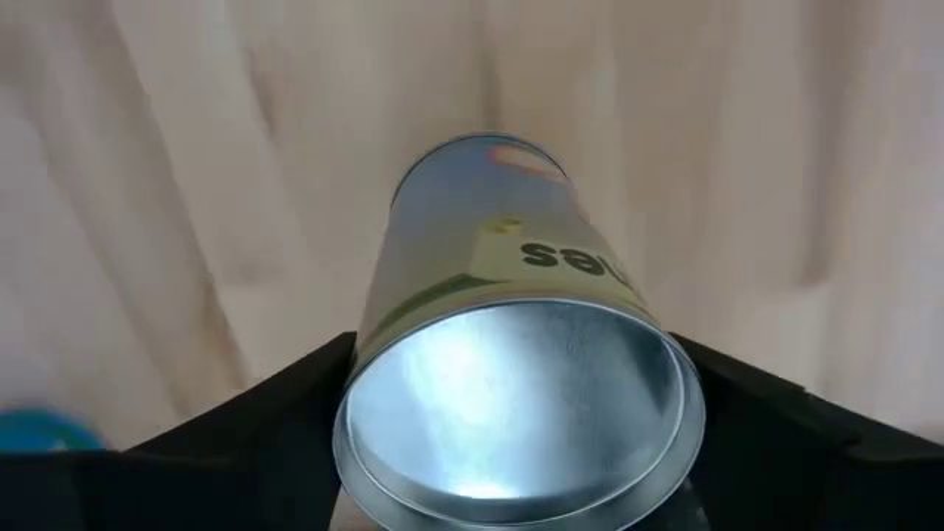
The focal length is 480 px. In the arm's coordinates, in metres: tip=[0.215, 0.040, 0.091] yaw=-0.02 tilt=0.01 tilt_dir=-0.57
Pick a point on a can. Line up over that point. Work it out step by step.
Can: pixel (509, 339)
Where the gripper would land: (514, 350)
Error right in the image ≈ -0.002 m
Error up in the image ≈ 0.011 m
Image right, in the arm's axes = (cos(yaw), sin(yaw)) = (cos(-0.02), sin(-0.02)) = (1.000, -0.020)
Image up, in the arm's axes = (-sin(yaw), cos(yaw)) = (0.020, 1.000)
Move = error right * image right + error up * image up = -0.002 * (1.000, -0.020) + 0.011 * (0.020, 1.000) = (-0.002, 0.011) m
New position = tip + move = (0.215, 0.040) + (-0.002, 0.011) = (0.213, 0.051) m
Distance to move = sqrt((-0.002)^2 + 0.011^2) = 0.011 m
Lined up already (within 0.02 m)? 0.011 < 0.02, so yes
